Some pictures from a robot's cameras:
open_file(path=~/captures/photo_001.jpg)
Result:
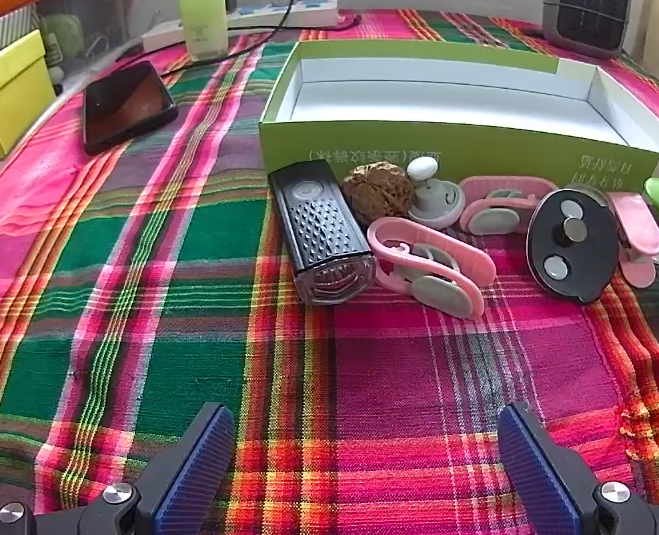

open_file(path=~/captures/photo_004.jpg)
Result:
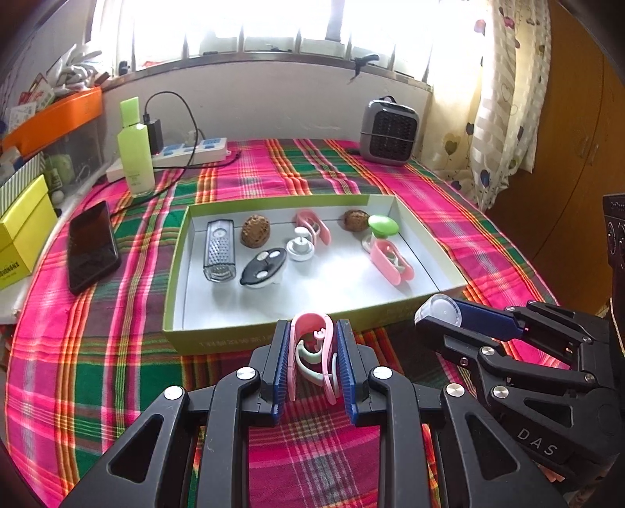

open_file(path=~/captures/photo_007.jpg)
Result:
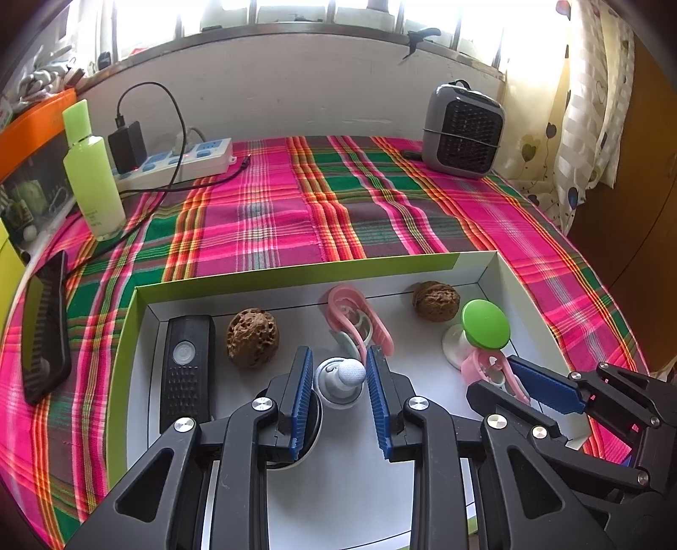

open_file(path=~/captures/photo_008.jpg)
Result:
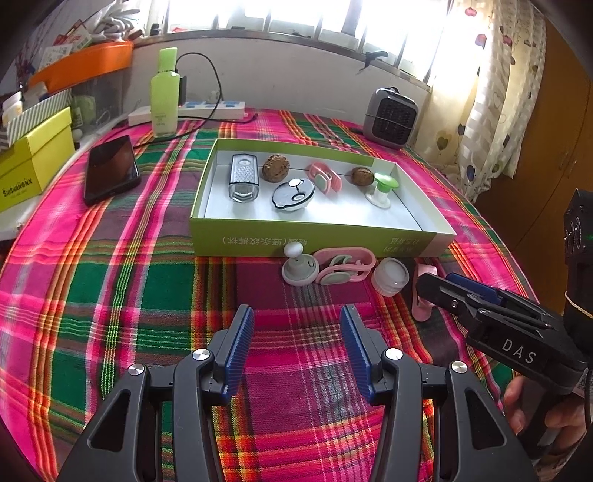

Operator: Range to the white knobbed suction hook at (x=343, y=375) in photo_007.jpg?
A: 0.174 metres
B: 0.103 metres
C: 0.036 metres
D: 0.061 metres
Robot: B
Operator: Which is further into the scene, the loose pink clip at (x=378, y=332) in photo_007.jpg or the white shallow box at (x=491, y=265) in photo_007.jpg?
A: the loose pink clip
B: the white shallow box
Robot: B
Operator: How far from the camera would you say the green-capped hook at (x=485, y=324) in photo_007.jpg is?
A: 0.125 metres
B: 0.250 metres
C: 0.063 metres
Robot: A
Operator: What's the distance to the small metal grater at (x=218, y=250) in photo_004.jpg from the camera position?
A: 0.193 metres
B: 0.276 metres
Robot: A
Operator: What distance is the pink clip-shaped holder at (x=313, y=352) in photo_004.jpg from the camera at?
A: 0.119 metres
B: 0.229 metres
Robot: A
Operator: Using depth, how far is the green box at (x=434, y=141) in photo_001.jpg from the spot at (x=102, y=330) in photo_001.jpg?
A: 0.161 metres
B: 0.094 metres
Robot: A
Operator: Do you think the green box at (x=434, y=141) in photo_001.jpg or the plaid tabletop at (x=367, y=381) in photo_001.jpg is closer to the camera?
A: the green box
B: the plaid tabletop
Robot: B
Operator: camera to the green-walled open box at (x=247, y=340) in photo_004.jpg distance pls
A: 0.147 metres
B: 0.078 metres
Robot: A
